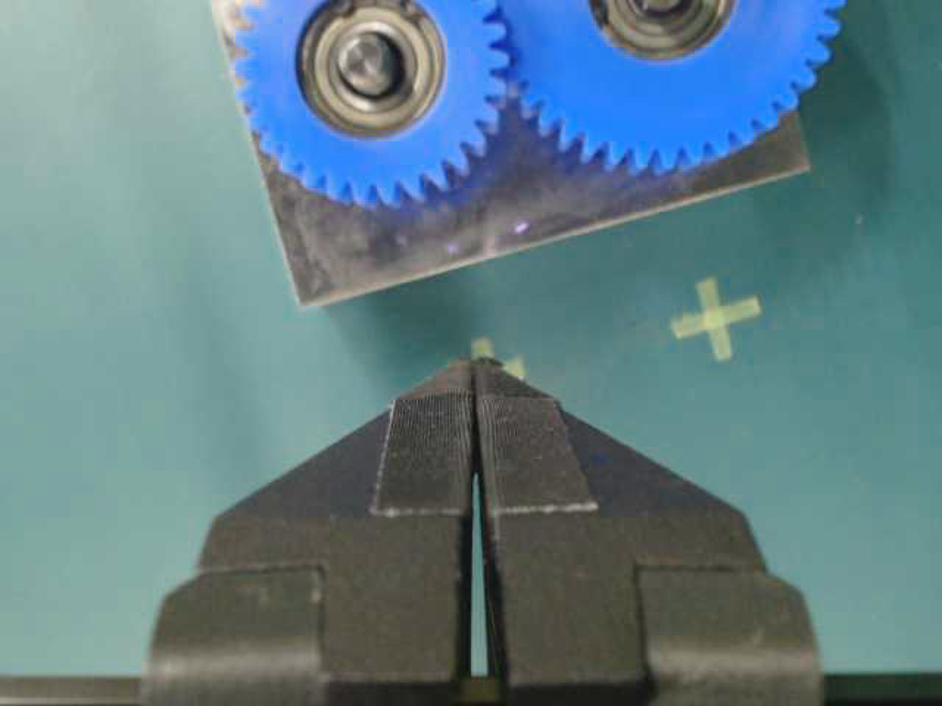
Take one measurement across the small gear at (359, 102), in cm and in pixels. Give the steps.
Real span ≈ 5.7 cm
Edges: (243, 102), (493, 102)
Apparent span = 493 - 243 = 250 px
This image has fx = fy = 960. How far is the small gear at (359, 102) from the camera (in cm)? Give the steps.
Depth = focal length * real span / apparent span = 960 * 5.7 / 250 = 21.9 cm
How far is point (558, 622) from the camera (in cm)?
7.9
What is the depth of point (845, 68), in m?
0.272
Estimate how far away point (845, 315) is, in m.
0.281
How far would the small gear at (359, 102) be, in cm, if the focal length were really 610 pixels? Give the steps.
Depth = focal length * real span / apparent span = 610 * 5.7 / 250 = 13.9 cm
